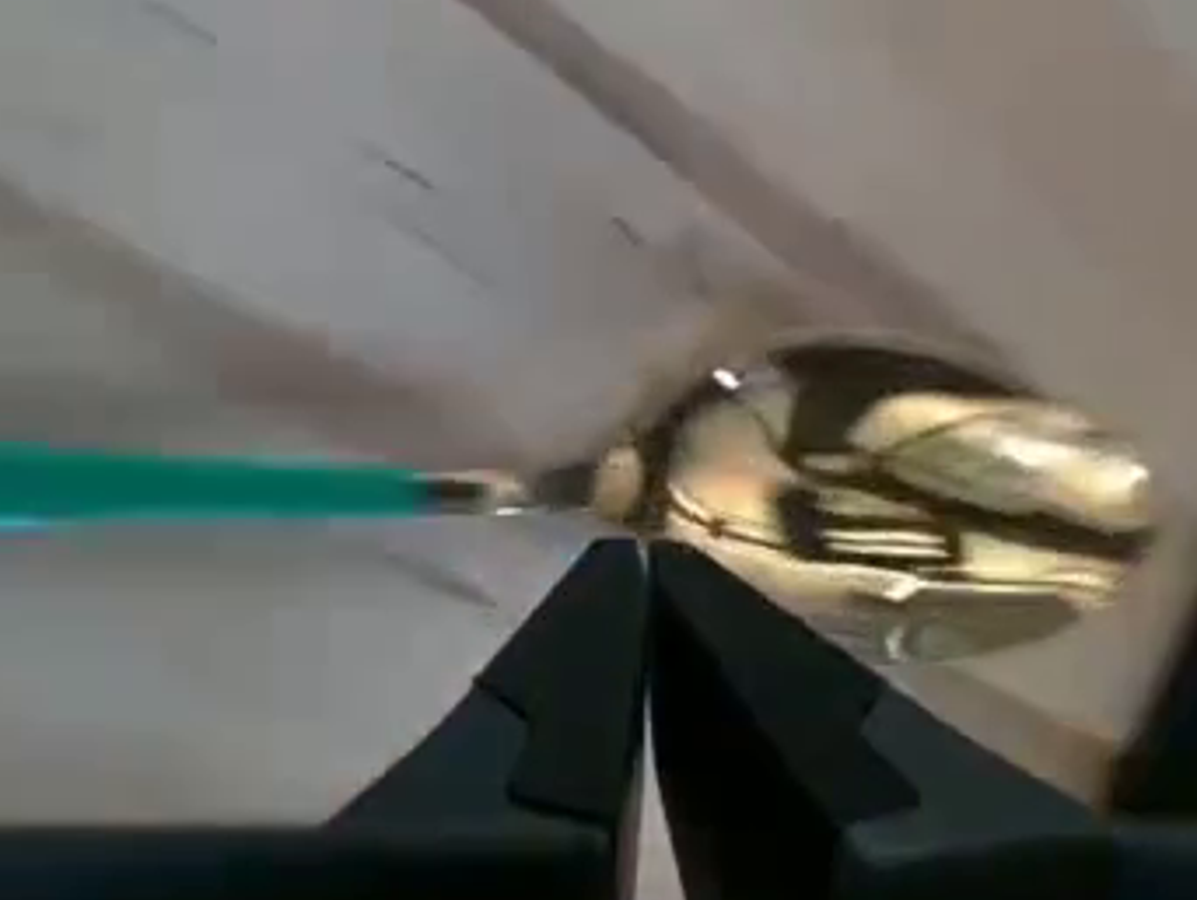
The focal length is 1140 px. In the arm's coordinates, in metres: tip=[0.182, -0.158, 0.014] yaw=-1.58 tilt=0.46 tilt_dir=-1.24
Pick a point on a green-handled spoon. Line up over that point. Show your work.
Green-handled spoon: at (838, 481)
Where the gripper would land: (525, 499)
Offset right in the picture ≈ 0.044 m
Offset up in the picture ≈ -0.002 m
Picture right, in the arm's axes = (cos(yaw), sin(yaw)) = (cos(-1.58), sin(-1.58)) = (-0.009, -1.000)
Picture up, in the arm's axes = (-sin(yaw), cos(yaw)) = (1.000, -0.009)
Move = offset right × picture right + offset up × picture up = 0.044 × (-0.009, -1.000) + (-0.002) × (1.000, -0.009) = (-0.002, -0.044) m
New position = tip + move = (0.182, -0.158) + (-0.002, -0.044) = (0.180, -0.202) m
Length of the move = √((-0.002)² + (-0.044)²) = 0.044 m
Lined up before moving (within 0.02 m)? 0.044 ≥ 0.02, so no
